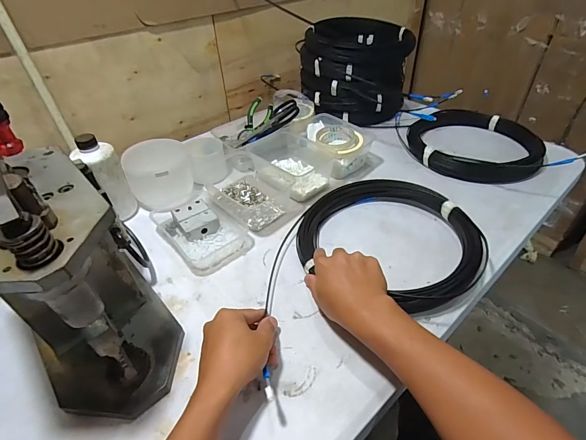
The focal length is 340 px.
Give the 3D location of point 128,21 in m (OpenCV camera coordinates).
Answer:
(-0.381, -0.457, 0.783)

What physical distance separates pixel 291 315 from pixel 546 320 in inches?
48.71

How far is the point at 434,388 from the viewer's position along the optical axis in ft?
1.066

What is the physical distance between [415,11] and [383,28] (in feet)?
2.079

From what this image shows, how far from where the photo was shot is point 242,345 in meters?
0.369

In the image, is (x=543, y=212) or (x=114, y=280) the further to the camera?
(x=543, y=212)

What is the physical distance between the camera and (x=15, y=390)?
41.9 centimetres

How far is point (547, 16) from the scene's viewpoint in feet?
3.599

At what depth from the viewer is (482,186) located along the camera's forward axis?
2.221 feet

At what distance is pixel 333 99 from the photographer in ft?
2.837

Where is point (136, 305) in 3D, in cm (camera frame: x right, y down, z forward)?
(-22.5, 12.4, 48.7)

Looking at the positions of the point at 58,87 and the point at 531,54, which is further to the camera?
the point at 531,54

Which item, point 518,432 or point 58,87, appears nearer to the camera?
point 518,432

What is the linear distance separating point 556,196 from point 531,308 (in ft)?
2.783

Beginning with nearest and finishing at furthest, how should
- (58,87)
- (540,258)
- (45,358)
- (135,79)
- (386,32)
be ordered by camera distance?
(45,358)
(58,87)
(135,79)
(386,32)
(540,258)

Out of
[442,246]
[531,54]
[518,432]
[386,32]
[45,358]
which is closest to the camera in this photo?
[518,432]

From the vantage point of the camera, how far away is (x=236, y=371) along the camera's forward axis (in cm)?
34.8

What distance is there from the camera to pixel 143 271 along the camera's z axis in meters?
0.556

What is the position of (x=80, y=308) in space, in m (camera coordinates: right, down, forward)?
(-0.195, 0.081, 0.312)

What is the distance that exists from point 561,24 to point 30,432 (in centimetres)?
160.7

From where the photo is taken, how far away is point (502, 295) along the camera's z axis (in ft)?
4.293

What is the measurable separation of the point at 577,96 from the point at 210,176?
4.121 feet

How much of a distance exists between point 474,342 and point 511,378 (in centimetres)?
15.1
